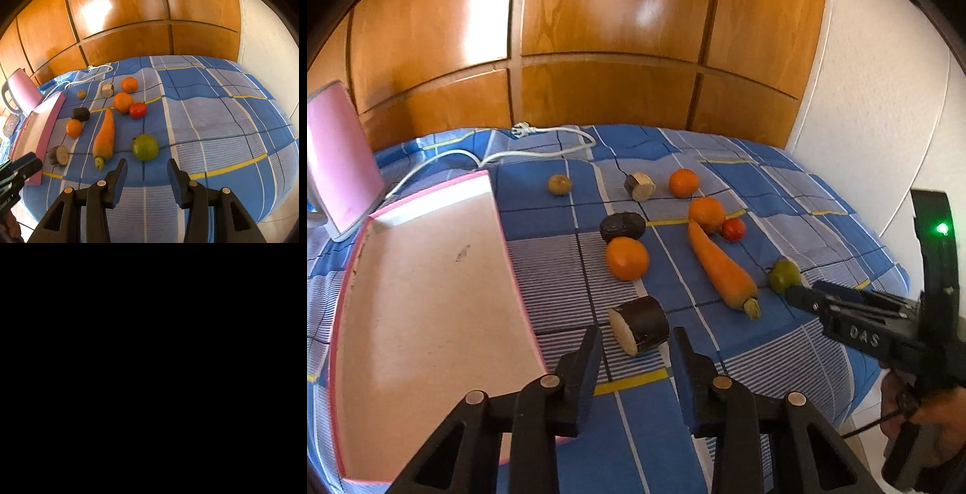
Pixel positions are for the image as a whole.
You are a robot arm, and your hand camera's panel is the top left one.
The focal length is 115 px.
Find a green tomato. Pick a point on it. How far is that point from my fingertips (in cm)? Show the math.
Where the fingertips would meet: at (147, 162), depth ≈ 12.9 cm
Green tomato: at (145, 147), depth ≈ 13.3 cm
Ahead = object depth - fingertip depth = 13.3 - 12.9 = 0.4 cm
Right of the fingertips ≈ -0.2 cm
Down from the fingertips ≈ -1.7 cm
Distance = sqrt(ahead^2 + right^2 + down^2) = sqrt(0.4^2 + (-0.2)^2 + (-1.7)^2) = 1.8 cm
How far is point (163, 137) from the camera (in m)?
0.160
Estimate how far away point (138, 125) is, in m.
0.189
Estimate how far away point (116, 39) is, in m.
0.352
